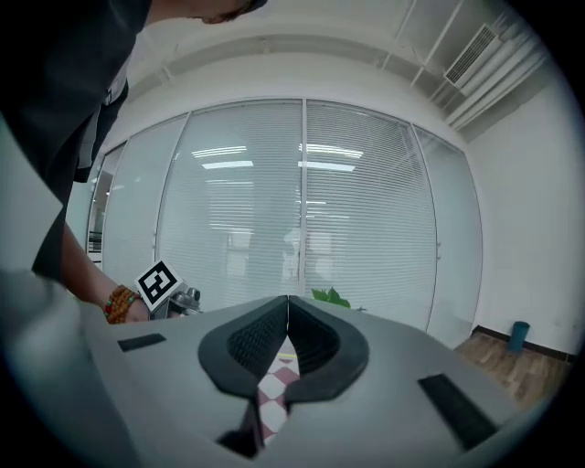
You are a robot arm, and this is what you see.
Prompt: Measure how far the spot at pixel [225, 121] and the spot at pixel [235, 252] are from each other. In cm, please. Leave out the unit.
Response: 109.8

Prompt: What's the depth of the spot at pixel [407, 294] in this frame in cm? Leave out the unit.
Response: 75.9

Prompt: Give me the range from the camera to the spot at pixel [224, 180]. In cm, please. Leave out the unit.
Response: 85.9

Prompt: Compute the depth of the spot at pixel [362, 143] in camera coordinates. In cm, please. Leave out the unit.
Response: 89.9

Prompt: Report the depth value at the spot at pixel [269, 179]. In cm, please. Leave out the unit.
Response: 86.0

